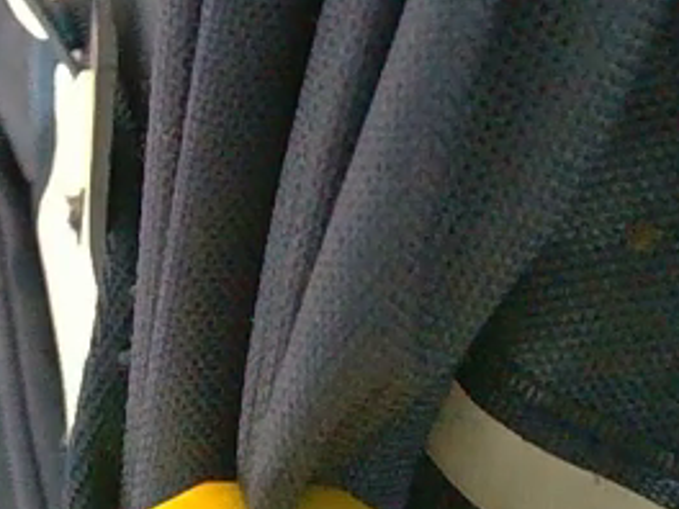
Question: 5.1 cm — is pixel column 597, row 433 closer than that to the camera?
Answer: No

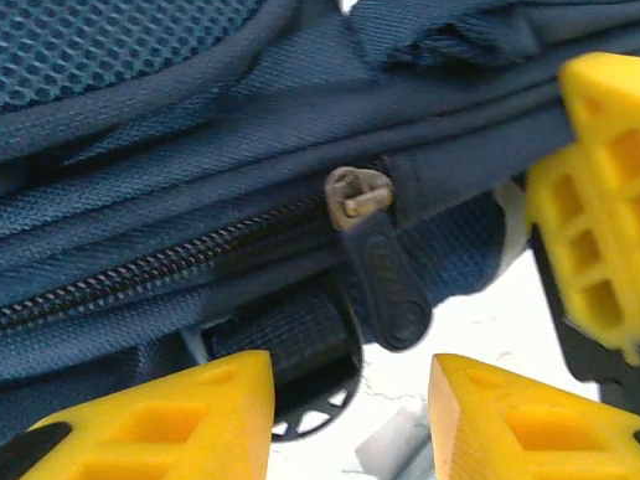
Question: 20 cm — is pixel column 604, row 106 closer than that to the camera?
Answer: Yes

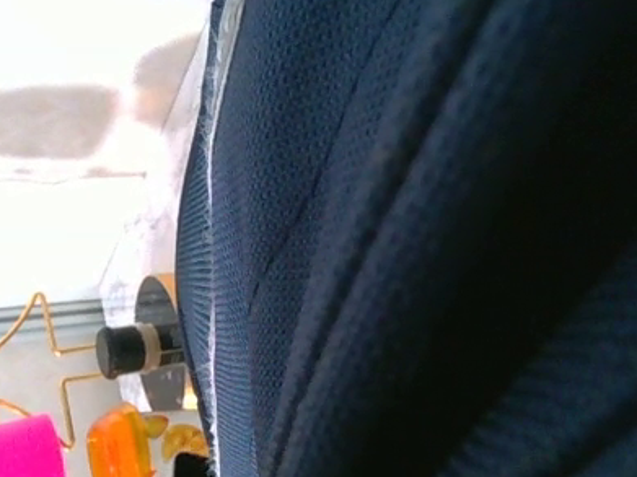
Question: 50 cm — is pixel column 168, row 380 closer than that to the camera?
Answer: No

